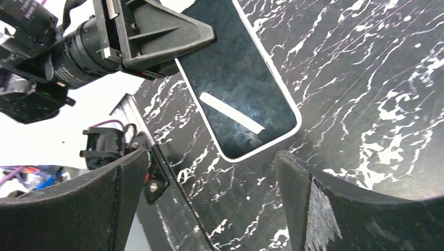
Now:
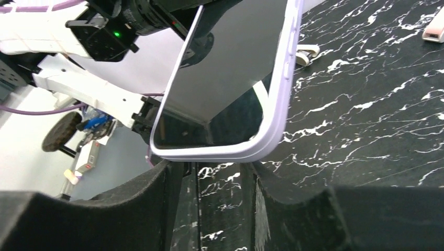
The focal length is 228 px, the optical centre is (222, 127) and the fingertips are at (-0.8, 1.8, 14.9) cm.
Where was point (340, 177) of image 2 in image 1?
[306, 116]
